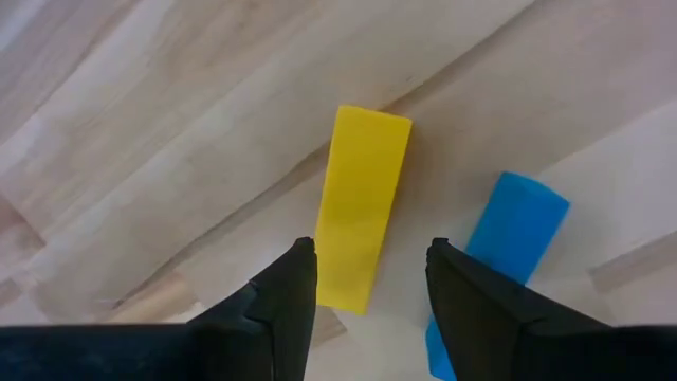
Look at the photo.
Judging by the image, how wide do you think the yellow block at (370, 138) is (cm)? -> I'd put it at 2.4cm.
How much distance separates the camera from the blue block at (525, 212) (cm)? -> Its depth is about 10.4cm.
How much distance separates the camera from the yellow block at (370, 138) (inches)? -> 4.4in from the camera.
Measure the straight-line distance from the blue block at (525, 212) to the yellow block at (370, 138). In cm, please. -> It comes to 5.3cm.
